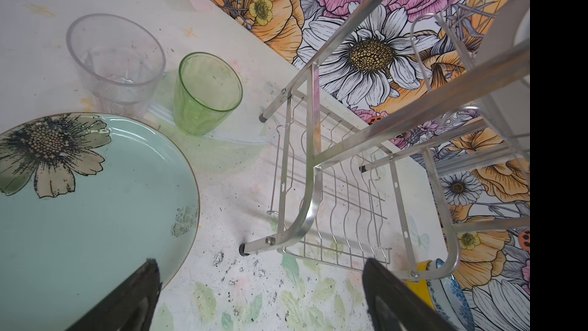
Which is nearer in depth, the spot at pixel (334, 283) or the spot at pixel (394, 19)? spot at pixel (334, 283)
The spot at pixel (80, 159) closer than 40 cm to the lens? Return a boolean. true
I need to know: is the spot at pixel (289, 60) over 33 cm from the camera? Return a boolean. true
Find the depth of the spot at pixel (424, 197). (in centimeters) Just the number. 71.5
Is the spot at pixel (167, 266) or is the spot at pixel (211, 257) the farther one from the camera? spot at pixel (211, 257)
